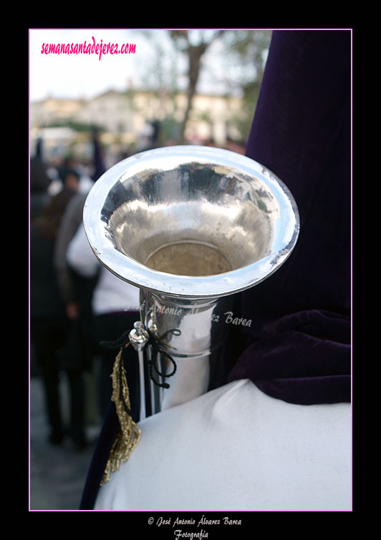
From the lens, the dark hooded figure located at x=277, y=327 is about 67 cm away.
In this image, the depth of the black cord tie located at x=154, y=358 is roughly 67 cm.
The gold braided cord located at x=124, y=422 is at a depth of 67 cm.
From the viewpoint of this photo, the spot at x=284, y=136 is 65 cm away.
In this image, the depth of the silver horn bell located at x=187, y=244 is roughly 67 cm.
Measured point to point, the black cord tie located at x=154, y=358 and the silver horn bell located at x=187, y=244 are 12 cm apart.
